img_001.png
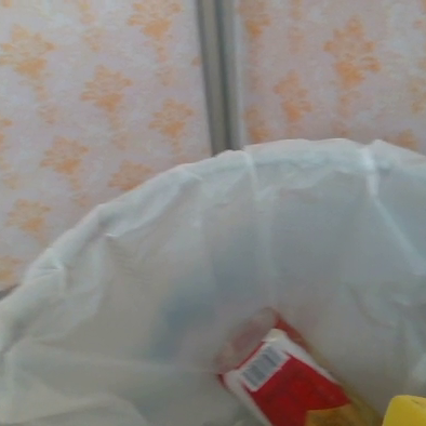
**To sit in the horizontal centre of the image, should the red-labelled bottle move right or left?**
Left.

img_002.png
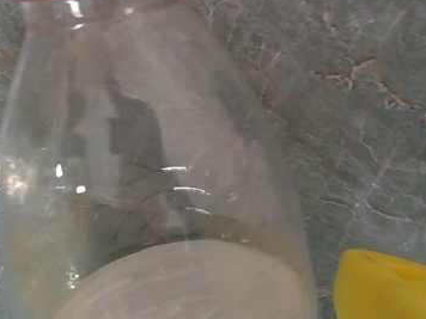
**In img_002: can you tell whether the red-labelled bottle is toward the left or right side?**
Left.

